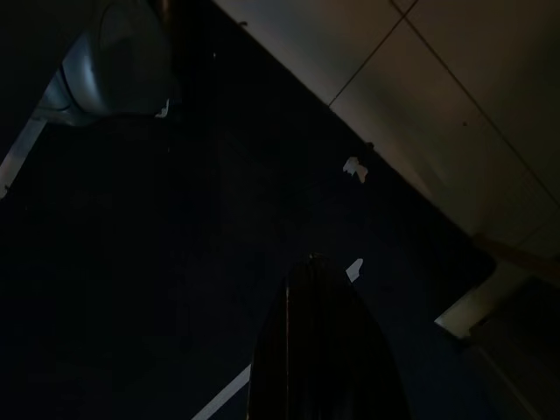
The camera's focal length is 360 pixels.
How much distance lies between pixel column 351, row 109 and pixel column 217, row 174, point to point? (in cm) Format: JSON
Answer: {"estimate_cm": 26.3}
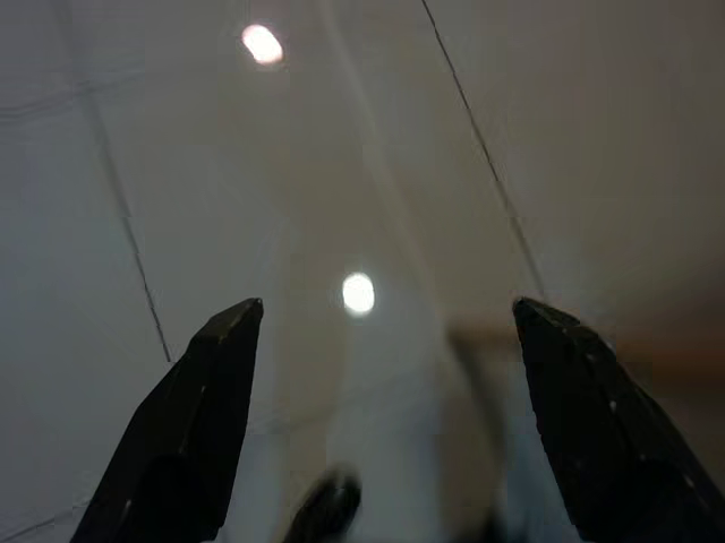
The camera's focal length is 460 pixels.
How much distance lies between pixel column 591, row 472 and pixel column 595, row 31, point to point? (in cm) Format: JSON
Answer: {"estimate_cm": 102.6}
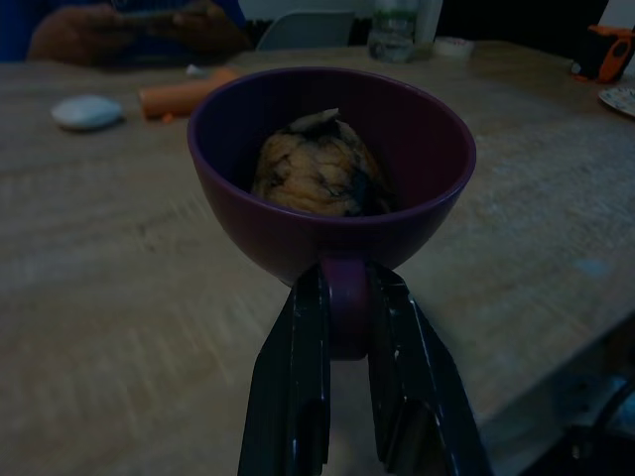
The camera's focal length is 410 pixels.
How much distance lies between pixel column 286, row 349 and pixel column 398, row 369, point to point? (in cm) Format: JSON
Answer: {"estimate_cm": 2.0}
